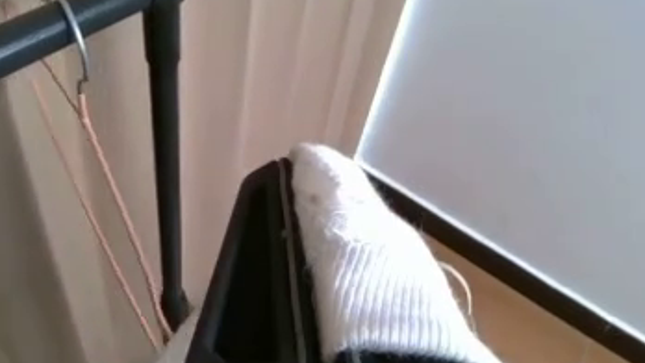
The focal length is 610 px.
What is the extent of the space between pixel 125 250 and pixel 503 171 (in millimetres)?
981

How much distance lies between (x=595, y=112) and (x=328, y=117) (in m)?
0.571

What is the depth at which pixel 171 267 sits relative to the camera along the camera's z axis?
1.821 feet

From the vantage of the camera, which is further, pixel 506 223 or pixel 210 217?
pixel 506 223

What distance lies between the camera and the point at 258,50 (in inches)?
38.80

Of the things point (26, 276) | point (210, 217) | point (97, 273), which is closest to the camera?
point (26, 276)

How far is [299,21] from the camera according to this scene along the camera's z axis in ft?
3.467

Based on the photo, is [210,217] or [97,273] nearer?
[97,273]

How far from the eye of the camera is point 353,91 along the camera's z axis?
1513 mm

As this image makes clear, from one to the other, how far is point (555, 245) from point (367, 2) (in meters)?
0.802

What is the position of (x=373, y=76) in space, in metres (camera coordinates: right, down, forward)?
(0.124, -0.268, 1.589)

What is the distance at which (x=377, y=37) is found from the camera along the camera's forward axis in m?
1.454

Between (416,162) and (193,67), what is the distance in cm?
99.4

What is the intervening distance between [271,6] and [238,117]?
0.203m

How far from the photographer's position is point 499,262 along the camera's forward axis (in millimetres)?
1757

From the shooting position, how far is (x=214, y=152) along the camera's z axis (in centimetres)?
104.6

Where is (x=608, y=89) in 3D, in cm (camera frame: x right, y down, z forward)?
(57.7, -18.6, 131.5)

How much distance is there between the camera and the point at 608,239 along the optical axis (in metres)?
1.509

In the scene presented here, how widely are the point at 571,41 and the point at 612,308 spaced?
70.8 centimetres

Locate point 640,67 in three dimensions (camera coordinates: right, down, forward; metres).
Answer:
(0.608, -0.219, 1.255)

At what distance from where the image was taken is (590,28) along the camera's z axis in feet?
4.175

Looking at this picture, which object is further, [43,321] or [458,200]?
[458,200]

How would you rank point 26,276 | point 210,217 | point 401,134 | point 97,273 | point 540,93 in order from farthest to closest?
point 401,134 > point 540,93 > point 210,217 > point 97,273 > point 26,276
